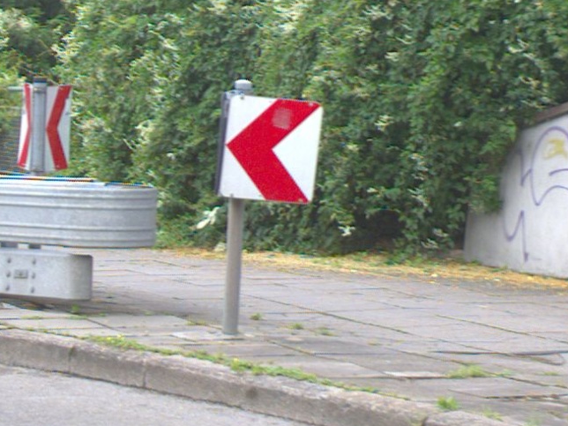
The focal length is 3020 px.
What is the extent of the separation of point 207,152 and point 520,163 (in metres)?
2.90

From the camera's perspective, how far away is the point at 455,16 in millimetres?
20573

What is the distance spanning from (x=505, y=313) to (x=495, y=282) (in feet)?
7.41

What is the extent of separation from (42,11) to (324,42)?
15.0 metres

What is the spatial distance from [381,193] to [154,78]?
98.7 inches

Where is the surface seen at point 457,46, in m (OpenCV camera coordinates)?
(1.17, -1.12, 20.47)

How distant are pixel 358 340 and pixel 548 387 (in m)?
2.24

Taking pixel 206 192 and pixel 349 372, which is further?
pixel 206 192

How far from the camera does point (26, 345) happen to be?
595 inches

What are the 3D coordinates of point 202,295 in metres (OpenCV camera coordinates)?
(-0.48, 0.48, 17.77)

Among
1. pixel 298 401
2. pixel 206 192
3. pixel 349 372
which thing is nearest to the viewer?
pixel 298 401

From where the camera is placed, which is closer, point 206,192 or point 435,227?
point 435,227

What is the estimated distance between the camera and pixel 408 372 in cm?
1368

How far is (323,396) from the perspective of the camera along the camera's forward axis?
499 inches

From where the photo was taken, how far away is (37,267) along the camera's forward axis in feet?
53.4

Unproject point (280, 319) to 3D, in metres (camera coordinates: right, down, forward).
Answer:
(-0.02, 0.56, 16.04)

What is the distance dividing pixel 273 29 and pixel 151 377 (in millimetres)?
8898

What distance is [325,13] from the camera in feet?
70.6

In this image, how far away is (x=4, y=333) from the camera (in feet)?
50.0

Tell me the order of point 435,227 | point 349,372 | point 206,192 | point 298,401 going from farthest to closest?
point 206,192 → point 435,227 → point 349,372 → point 298,401

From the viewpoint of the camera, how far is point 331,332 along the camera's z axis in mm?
15262

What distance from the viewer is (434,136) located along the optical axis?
68.4 ft
